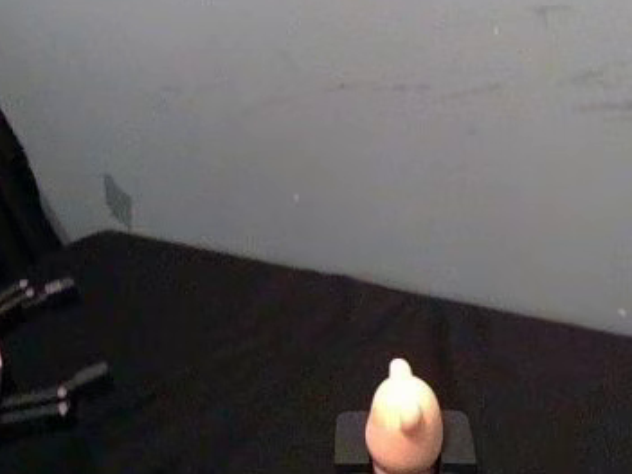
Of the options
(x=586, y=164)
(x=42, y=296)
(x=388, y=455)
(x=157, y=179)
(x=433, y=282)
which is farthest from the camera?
(x=157, y=179)

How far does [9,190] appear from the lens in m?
0.989

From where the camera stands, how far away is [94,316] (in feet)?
2.398

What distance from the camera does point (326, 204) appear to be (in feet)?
1.993

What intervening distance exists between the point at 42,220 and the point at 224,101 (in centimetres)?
51.9

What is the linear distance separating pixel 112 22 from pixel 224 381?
0.355 metres

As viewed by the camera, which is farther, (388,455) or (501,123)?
(501,123)

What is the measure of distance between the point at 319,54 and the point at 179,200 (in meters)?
0.315

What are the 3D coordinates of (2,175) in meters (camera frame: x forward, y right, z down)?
(0.980, -0.419, -0.083)

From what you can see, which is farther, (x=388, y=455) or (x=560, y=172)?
(x=560, y=172)

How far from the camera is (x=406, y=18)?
44.7cm

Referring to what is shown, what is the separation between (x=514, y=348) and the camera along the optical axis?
475 millimetres

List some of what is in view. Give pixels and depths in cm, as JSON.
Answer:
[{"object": "handle", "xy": [406, 446], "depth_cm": 14.0}]

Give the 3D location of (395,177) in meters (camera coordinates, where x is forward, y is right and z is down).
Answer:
(0.533, 0.060, -0.045)

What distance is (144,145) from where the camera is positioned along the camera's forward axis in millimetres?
759

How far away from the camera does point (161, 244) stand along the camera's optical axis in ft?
2.722

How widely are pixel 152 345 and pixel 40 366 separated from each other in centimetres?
12.9

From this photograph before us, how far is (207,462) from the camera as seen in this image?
0.480 meters
